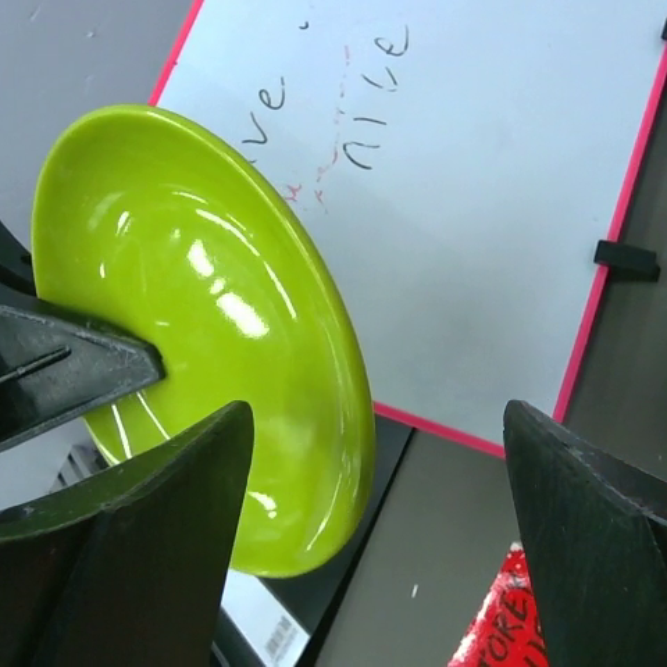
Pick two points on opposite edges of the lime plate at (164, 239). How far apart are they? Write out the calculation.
Real size ≈ 14.4 cm
Edge pixels: (117, 106), (295, 574)
Size in the image = √((295 − 117)² + (574 − 106)²) = 501 px
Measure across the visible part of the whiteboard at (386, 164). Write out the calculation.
Real size ≈ 29.4 cm
Edge pixels: (156, 96), (616, 233)
Size in the image = √((616 − 156)² + (233 − 96)²) = 480 px
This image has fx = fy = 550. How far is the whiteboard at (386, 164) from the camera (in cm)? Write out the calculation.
Depth = focal length × real size / size in the image = 550 × 29.4 / 480 = 33.7 cm
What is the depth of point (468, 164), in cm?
31.7
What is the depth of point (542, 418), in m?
0.127
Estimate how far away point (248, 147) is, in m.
0.332
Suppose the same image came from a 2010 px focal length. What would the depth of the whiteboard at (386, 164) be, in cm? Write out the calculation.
Depth = focal length × real size / size in the image = 2010 × 29.4 / 480 = 123.1 cm
